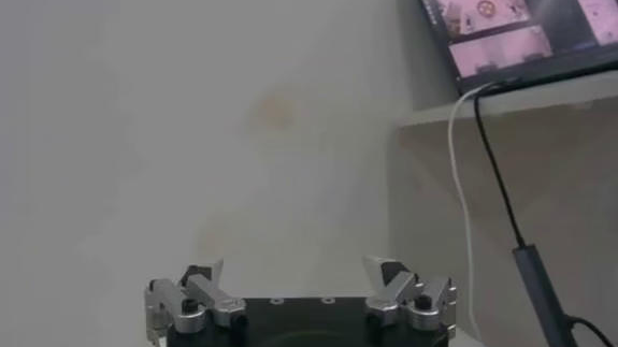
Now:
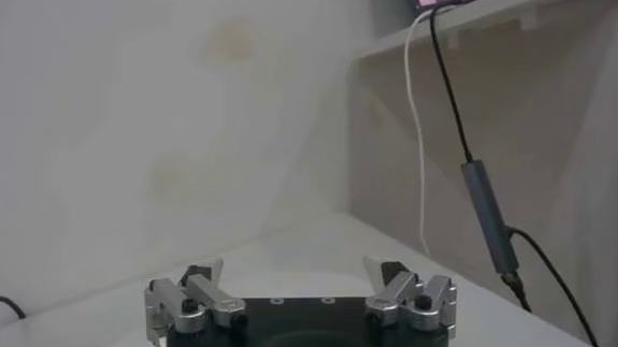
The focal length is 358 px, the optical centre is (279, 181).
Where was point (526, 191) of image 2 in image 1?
[581, 256]
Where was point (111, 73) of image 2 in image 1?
[165, 145]
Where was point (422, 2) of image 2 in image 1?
[463, 74]
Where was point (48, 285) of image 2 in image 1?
[98, 344]
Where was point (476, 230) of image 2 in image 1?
[527, 297]
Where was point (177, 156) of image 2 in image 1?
[223, 221]
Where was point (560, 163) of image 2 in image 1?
out of view
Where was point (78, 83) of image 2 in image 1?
[136, 154]
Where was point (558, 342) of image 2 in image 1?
out of view
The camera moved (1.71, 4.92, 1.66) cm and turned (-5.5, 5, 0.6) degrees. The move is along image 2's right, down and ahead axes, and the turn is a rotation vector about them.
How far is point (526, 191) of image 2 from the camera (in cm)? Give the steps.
In image 1: (581, 256)
Lens distortion: small
With the camera's turn undone = (581, 256) rotated by (5.5, -5, -0.6) degrees = (528, 214)
Parallax in y = 214 - 191 = 23 px
Pixels from centre = 214 - 181 = 33 px
Depth = (focal length · move down - pixels from centre · move ahead) / parallax = (358 · 4.92 - 33 · 1.66) / 23 = (1761.36 - 54.78) / 23 = 1706.58 / 23 = 74.2 cm
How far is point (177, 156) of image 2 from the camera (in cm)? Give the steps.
In image 1: (223, 221)
Lens distortion: small
With the camera's turn undone = (223, 221) rotated by (5.5, -5, -0.6) degrees = (191, 188)
Parallax in y = 188 - 156 = 32 px
Pixels from centre = 188 - 181 = 7 px
Depth = (focal length · move down - pixels from centre · move ahead) / parallax = (358 · 4.92 - 7 · 1.66) / 32 = (1761.36 - 11.62) / 32 = 1749.74 / 32 = 54.7 cm
